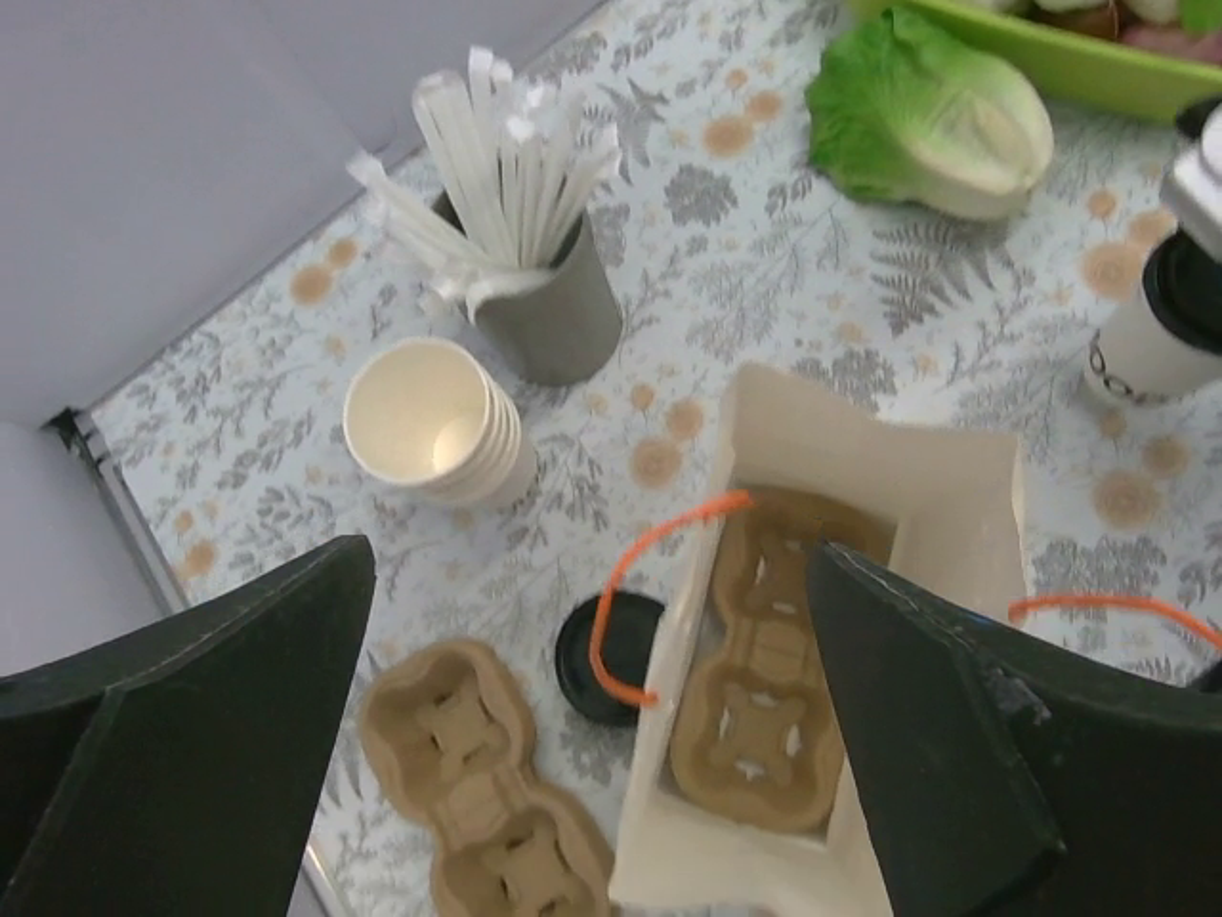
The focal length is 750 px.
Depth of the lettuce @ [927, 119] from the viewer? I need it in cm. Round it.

52 cm

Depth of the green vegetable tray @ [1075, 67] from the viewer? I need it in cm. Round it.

53 cm

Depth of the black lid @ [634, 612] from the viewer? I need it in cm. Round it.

53 cm

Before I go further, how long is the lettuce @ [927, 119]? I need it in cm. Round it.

17 cm

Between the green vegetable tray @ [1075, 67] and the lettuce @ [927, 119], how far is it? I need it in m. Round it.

0.12 m

